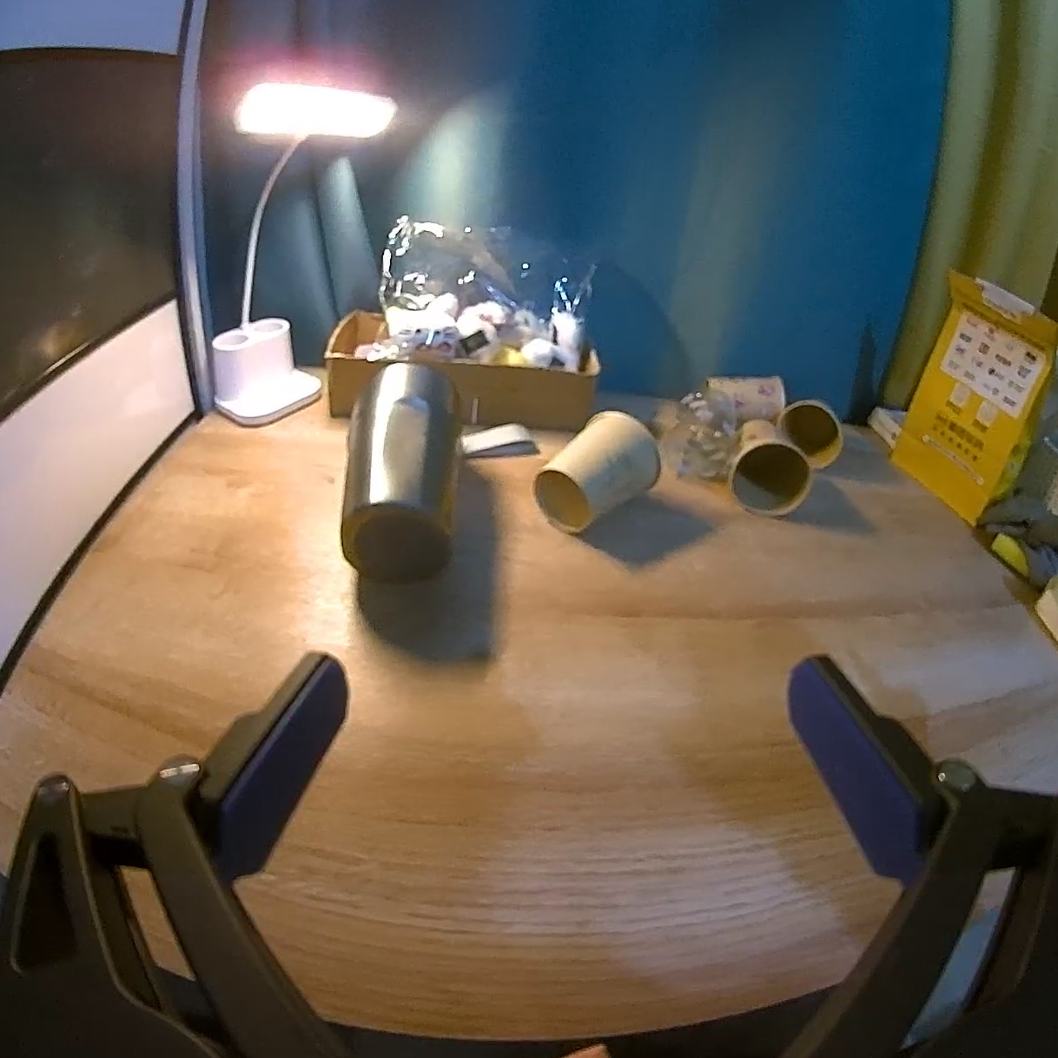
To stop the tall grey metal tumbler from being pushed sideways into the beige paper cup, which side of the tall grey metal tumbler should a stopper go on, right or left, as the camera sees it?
right
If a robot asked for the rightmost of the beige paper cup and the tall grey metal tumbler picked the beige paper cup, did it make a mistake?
no
